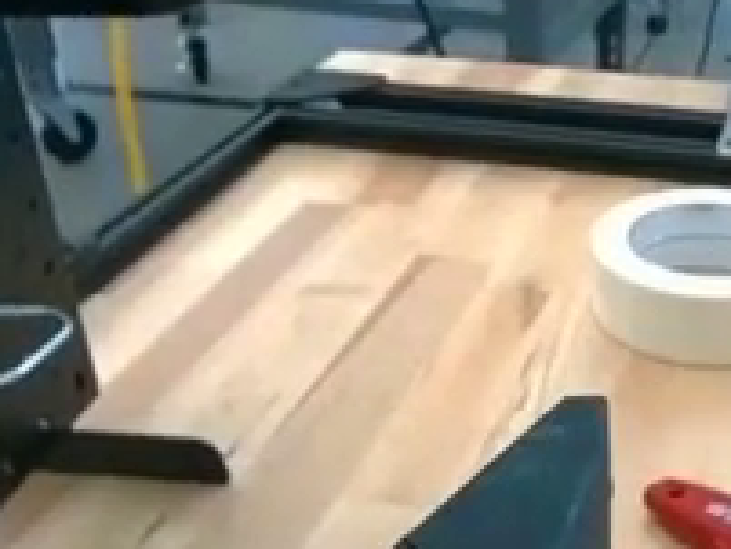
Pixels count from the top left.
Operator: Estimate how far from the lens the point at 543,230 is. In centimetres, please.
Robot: 65.6
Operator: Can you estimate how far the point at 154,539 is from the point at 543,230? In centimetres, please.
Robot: 28.7
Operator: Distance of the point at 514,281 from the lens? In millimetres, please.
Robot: 608
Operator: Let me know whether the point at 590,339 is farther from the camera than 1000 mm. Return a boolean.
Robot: False
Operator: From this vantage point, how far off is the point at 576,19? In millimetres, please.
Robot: 2551
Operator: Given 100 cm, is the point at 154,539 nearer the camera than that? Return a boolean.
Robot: True
